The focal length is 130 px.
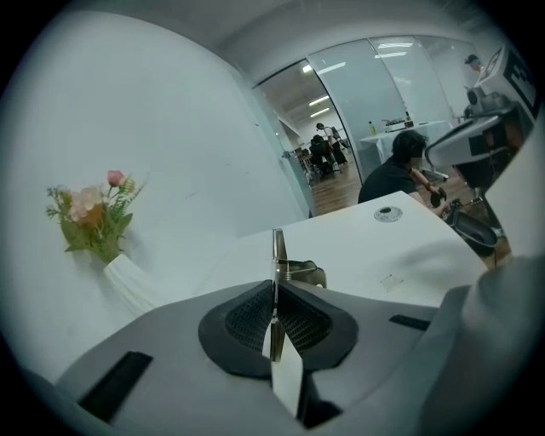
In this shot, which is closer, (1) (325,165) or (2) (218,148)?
(2) (218,148)

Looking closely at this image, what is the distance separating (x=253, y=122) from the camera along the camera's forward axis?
1.07 meters

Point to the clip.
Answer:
(278,256)

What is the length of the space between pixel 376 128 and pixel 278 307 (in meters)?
2.26

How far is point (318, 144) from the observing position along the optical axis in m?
2.90

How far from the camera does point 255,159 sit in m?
0.89

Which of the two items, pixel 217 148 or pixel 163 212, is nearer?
pixel 163 212

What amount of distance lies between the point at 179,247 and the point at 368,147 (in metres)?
2.24

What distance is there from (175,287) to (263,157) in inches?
41.02

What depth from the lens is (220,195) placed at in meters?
0.52

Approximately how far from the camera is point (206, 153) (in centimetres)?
49.3

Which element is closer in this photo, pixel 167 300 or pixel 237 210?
pixel 167 300

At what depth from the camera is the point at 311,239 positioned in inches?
12.38

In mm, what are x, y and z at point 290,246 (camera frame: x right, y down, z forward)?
(43, 76, 328)

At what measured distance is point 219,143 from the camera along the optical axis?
58.1 centimetres

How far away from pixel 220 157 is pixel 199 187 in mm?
231

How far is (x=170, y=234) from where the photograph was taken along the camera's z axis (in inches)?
11.99

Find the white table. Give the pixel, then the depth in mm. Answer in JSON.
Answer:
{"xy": [358, 256], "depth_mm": 205}

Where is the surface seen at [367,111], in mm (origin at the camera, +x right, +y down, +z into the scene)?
(1274, -1457, 1224)
